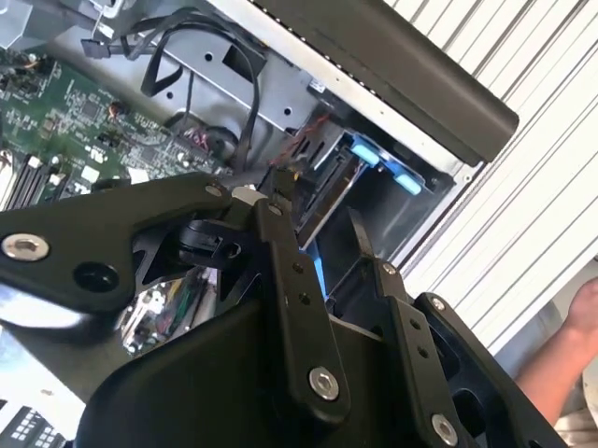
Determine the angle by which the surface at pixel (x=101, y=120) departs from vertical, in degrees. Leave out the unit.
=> 89
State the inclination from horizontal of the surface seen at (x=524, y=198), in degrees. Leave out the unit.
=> 0
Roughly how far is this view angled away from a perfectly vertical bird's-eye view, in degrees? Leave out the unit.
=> 22
